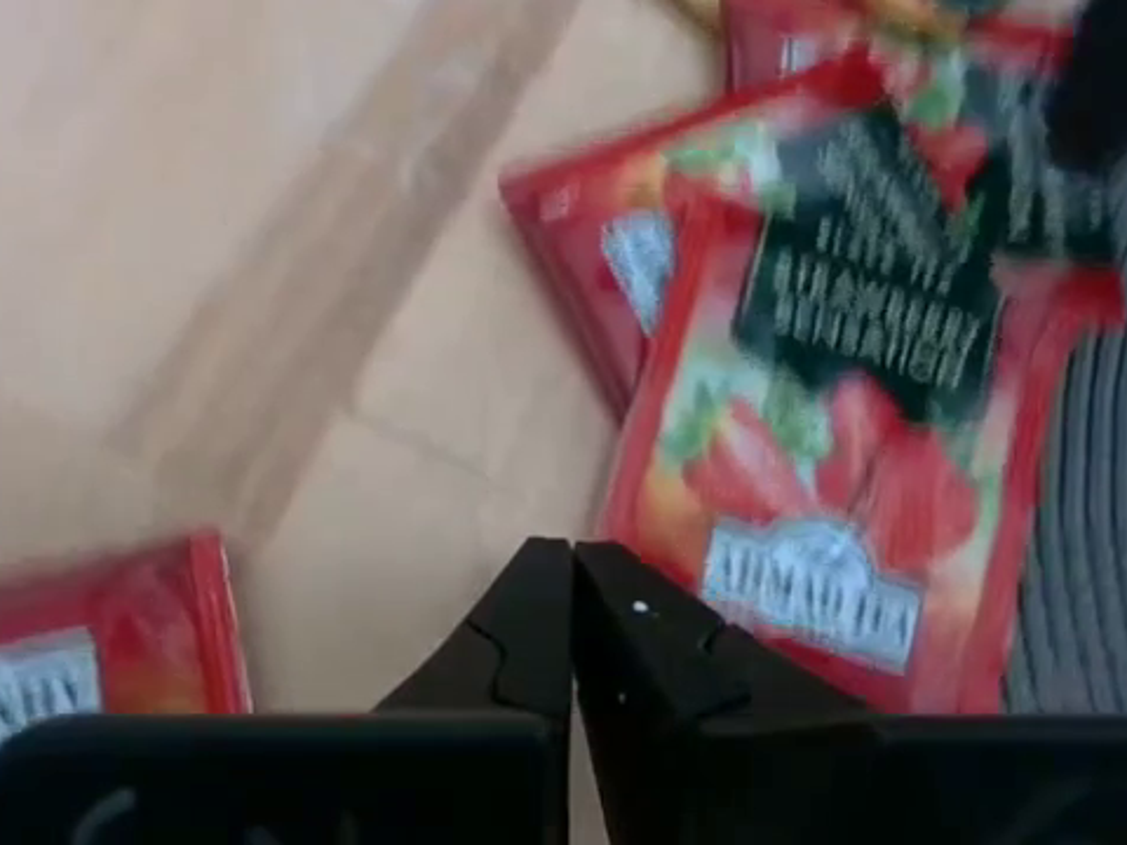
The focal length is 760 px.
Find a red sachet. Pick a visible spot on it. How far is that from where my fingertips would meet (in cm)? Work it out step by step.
Where the fingertips would meet: at (567, 554), depth: about 10.9 cm
Red sachet: at (827, 477), depth: about 11.2 cm
Ahead = object depth - fingertip depth = 11.2 - 10.9 = 0.3 cm
Right of the fingertips: about 3.9 cm
Down from the fingertips: about -1.1 cm
Distance = sqrt(ahead^2 + right^2 + down^2) = sqrt(0.3^2 + 3.9^2 + (-1.1)^2) = 4.1 cm
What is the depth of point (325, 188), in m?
0.123
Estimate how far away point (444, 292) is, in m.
0.122
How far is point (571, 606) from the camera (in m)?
0.085
